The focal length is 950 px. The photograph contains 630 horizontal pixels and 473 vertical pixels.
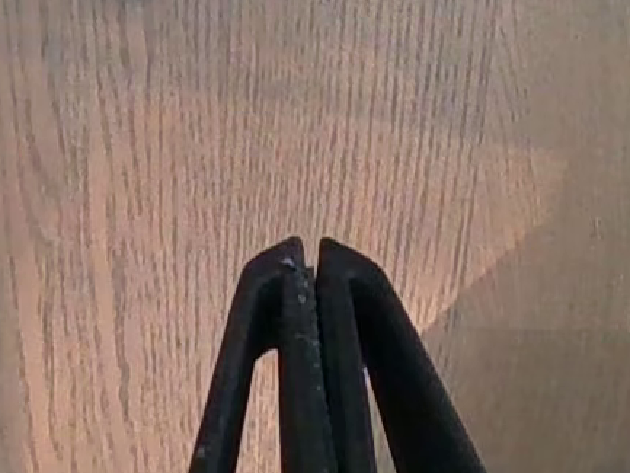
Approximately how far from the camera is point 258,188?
476 millimetres

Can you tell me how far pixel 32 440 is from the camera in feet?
1.668

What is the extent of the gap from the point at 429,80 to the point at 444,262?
9.3 centimetres

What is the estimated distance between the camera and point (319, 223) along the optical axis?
0.485m

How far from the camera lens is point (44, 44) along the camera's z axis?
443 mm

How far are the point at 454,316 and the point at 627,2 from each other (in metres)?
0.171

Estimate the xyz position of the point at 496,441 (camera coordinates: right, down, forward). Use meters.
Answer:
(0.100, 0.116, 0.532)

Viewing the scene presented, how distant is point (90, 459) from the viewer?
516 mm

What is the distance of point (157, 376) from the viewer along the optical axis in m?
0.503

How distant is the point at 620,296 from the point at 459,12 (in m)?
0.172

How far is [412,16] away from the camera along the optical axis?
457mm

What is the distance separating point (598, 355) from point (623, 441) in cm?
5.8

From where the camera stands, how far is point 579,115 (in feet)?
1.568

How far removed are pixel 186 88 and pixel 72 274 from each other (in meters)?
0.112

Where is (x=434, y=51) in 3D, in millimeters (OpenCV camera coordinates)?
(54, -85, 463)

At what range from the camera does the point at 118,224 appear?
1.558 feet

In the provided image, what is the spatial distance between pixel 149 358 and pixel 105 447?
0.202 ft

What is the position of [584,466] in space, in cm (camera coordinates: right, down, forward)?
(15.1, 13.1, 54.2)
